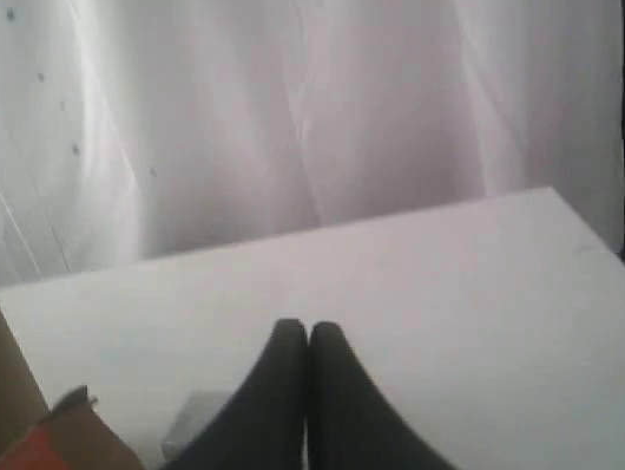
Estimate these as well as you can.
* **point 99,454 distance from lens:** 295 millimeters
* **range point 613,177 to point 251,177:** 538 millimeters
* **distance from point 297,203 to point 206,289:** 214 millimeters
* **lens-to-point 297,203 distance:** 871 millimeters
* **point 613,177 depth estimate:** 875 millimeters
* **depth of point 343,452:** 73 millimeters
